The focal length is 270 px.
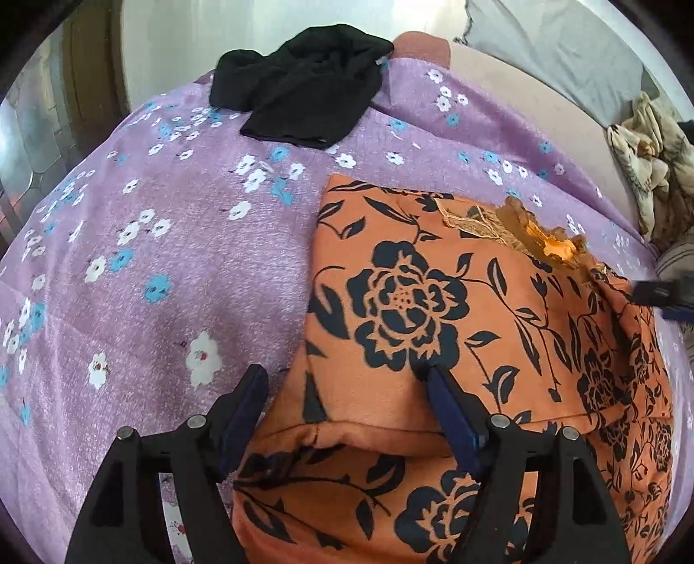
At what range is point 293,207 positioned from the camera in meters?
0.191

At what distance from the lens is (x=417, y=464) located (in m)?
0.100

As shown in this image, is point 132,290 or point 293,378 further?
point 132,290

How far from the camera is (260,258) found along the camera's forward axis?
0.159 metres

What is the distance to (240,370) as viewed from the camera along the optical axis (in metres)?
0.118

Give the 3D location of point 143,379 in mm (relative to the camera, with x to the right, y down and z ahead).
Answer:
(-105, 42, 104)

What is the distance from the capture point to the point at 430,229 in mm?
172

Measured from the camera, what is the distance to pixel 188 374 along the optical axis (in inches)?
4.40

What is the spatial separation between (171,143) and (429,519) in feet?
1.420

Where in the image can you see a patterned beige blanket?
(651, 161)

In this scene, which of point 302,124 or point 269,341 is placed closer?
point 269,341

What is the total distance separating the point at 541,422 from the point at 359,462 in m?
0.099

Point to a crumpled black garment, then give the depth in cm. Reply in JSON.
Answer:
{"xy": [299, 100], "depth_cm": 25.9}

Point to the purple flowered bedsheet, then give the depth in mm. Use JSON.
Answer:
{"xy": [152, 269], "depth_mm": 144}

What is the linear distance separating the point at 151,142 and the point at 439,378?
42.6cm

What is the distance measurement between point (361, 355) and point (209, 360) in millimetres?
75

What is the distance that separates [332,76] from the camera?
282mm

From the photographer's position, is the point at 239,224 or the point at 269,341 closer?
the point at 269,341

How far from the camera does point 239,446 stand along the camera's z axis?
2.92 inches

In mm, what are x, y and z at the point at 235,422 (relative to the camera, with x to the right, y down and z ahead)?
(-36, 41, 75)
